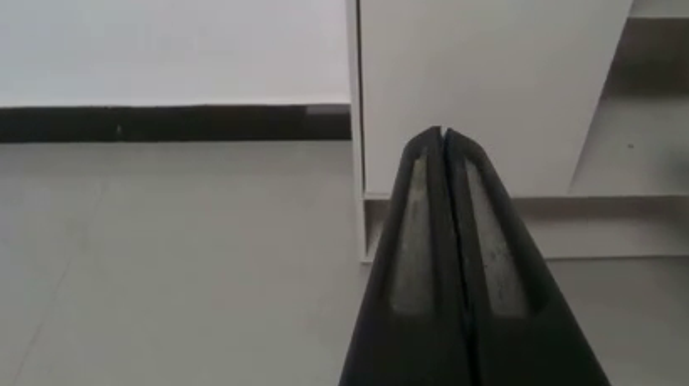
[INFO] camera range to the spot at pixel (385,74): 47.6 centimetres
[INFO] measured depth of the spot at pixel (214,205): 76.1 centimetres
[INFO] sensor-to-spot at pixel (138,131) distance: 81.8 centimetres
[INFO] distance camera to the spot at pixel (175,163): 80.9 centimetres
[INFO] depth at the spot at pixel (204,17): 70.4 centimetres
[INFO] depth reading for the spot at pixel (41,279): 70.6 centimetres
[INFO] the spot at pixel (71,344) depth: 65.1 centimetres
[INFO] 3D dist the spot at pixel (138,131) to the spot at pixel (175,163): 7.3 centimetres
